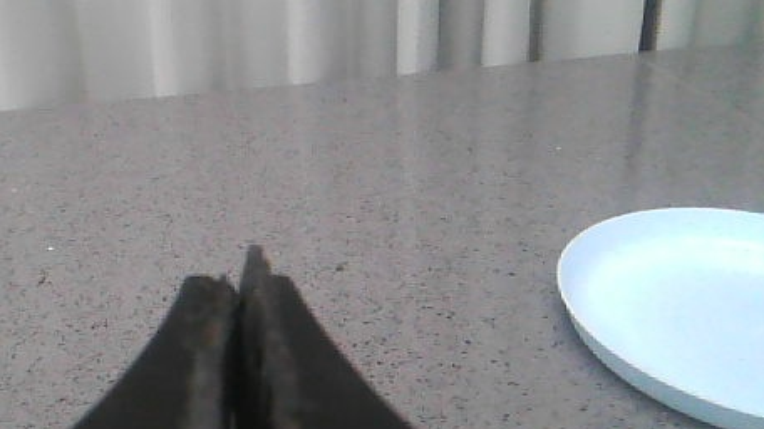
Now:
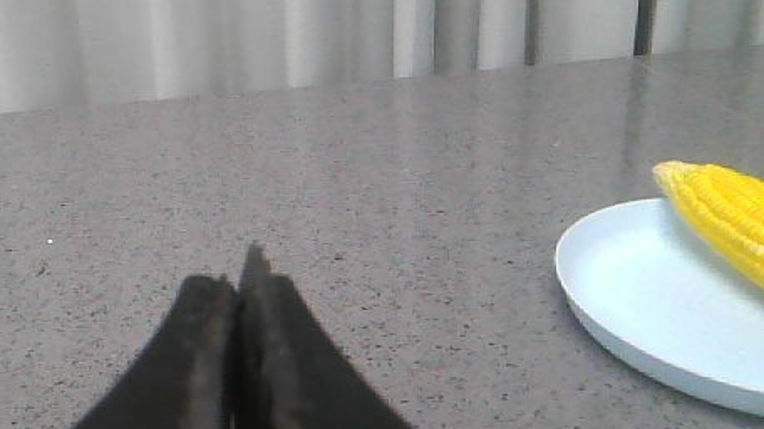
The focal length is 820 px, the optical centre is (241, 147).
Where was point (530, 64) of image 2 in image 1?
[533, 61]
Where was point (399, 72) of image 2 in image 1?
[402, 69]
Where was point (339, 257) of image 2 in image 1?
[340, 267]
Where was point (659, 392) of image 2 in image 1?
[661, 414]
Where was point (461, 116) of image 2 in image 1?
[463, 116]
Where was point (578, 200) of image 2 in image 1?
[581, 207]
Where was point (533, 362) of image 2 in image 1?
[535, 381]
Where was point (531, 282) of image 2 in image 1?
[533, 295]
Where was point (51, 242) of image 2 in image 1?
[51, 249]
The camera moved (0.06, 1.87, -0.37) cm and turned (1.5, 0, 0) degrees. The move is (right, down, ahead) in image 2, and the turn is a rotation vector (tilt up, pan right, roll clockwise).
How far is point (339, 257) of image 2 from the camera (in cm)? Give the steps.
Same point in image 1: (340, 267)
Lens distortion: small
With the camera's turn undone = (340, 267) rotated by (-1.5, 0, 0) degrees = (340, 289)
Disparity in y = 289 − 257 = 32 px
Pixels from centre = 289 − 147 = 142 px
Depth = (focal length × move down − pixels from centre × move ahead) / disparity = (820 × 1.87 − 142 × (-0.37)) / 32 = (1533.4 − (-52.54)) / 32 = 1585.94 / 32 = 49.6 cm
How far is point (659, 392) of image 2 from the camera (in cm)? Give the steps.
Same point in image 1: (661, 414)
Lens distortion: small
With the camera's turn undone = (661, 414) rotated by (-1.5, 0, 0) degrees = (665, 438)
Disparity in y = 438 − 392 = 46 px
Pixels from centre = 438 − 147 = 291 px
Depth = (focal length × move down − pixels from centre × move ahead) / disparity = (820 × 1.87 − 291 × (-0.37)) / 46 = (1533.4 − (-107.67)) / 46 = 1641.07 / 46 = 35.7 cm
